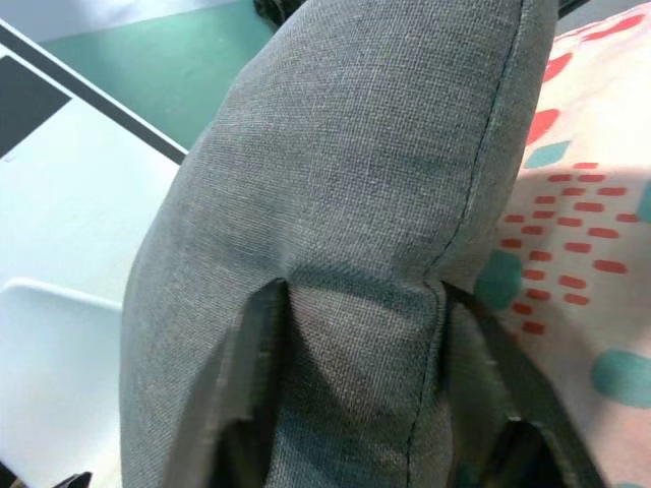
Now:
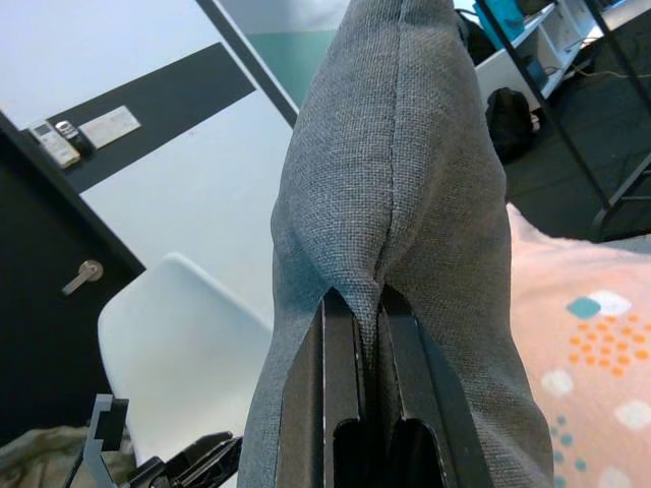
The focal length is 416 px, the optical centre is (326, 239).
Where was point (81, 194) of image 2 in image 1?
out of view
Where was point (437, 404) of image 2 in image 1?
on the gripper
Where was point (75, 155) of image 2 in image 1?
out of view
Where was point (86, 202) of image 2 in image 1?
out of view
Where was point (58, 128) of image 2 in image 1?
out of view
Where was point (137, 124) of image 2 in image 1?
out of view
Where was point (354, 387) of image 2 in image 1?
on the gripper
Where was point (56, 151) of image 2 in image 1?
out of view
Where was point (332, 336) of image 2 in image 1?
on the gripper
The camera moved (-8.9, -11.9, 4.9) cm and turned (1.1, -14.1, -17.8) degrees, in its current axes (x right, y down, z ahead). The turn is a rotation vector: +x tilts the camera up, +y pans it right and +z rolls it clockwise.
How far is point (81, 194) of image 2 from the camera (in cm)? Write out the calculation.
Match in image 1: out of view, so can't triangulate
Estimated depth ≈ 128.3 cm
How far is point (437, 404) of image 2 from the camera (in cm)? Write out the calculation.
Match in image 1: it moves with the camera, so can't triangulate
Estimated depth ≈ 6.9 cm
